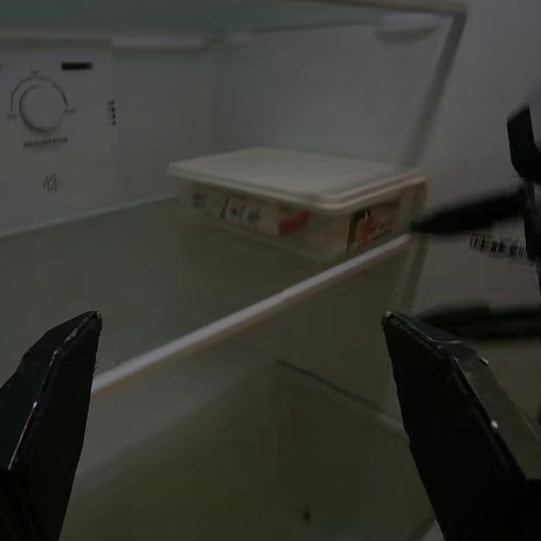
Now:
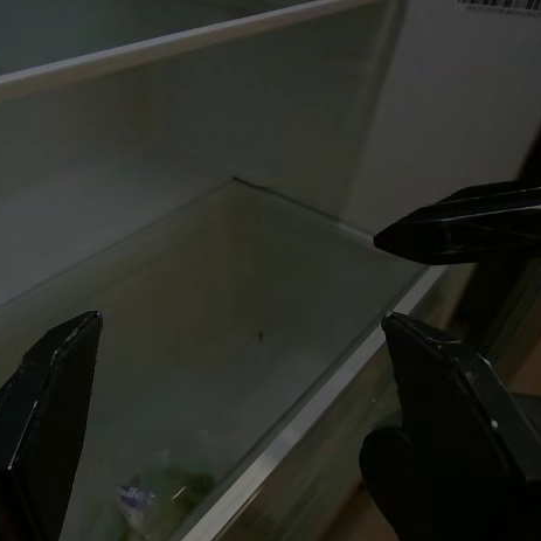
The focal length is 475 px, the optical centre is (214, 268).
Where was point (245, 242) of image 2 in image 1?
[290, 421]
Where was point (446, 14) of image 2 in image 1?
[462, 251]
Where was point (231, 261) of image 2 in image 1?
[276, 438]
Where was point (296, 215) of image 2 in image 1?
[338, 401]
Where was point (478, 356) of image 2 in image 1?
on the gripper
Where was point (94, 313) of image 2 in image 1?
on the gripper
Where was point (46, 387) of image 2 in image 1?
on the gripper
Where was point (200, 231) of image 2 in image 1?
[247, 412]
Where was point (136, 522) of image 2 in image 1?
out of view
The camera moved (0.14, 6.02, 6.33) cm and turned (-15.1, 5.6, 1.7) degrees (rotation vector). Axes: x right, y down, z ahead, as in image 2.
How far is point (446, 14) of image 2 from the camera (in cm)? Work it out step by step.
In image 1: (462, 251)
Lens distortion: small
Corrected for the turn = (462, 251) rotated by (15.1, -5.6, -1.7) degrees = (413, 118)
Disparity in y = 118 − 14 = 104 px
Pixels from centre = 118 − 268 = -150 px
Depth = (focal length × move down − pixels from centre × move ahead) / disparity = (475 × 6.02 − (-150) × 6.33) / 104 = (2859.5 − (-949.5)) / 104 = 3809 / 104 = 36.6 cm
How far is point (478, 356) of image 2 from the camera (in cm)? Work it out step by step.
In image 1: it moves with the camera, so can't triangulate
Depth ≈ 8.3 cm
